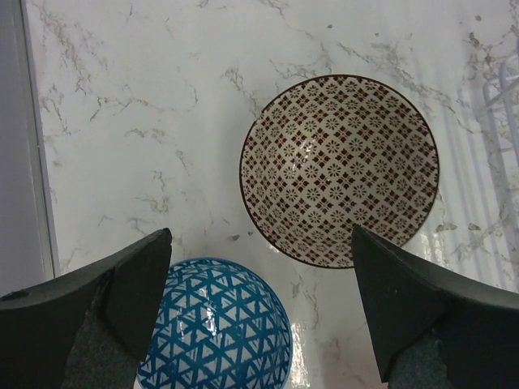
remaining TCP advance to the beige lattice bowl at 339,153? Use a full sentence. To be level with the beige lattice bowl at 339,153, the gripper must still advance 9.4 centimetres.
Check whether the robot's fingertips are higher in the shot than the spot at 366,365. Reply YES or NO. YES.
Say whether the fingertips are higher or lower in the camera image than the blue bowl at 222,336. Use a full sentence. In the camera image, the fingertips appear higher than the blue bowl at 222,336.
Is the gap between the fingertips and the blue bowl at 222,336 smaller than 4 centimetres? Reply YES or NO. NO
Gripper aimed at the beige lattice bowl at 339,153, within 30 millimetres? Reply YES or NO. NO
